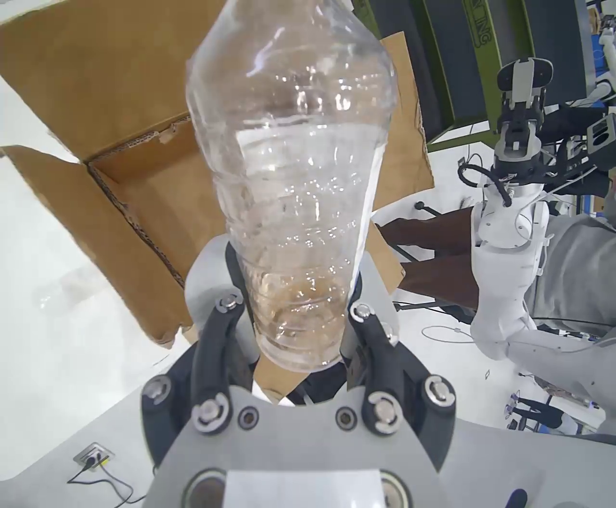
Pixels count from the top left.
Q1. Need depth of the spot at pixel column 197, row 399 from the camera. (in cm)
A1. ~6.1 cm.

Q2. Need depth of the bottle @ column 294, row 191 from the camera. (in cm)
A2. ~7.3 cm.

Q3. Need depth of the spot at pixel column 364, row 188 from the camera. (in cm)
A3. ~8.0 cm.

Q4. Need depth of the spot at pixel column 441, row 164 from the camera. (in cm)
A4. ~181.4 cm.

Q5. Need depth of the spot at pixel column 461, row 283 from the camera. (in cm)
A5. ~74.1 cm.

Q6. Need depth of the spot at pixel column 519, row 346 from the camera. (in cm)
A6. ~44.8 cm.

